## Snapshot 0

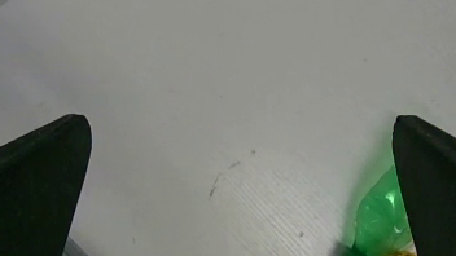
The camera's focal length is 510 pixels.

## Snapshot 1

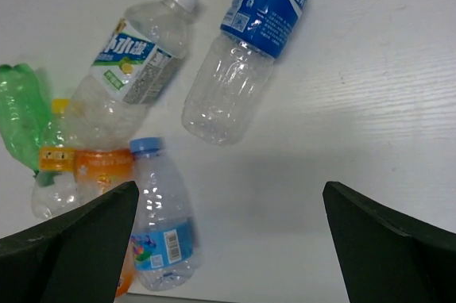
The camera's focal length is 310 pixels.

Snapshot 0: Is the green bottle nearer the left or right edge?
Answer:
Right.
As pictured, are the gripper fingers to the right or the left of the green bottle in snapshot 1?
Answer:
Right.
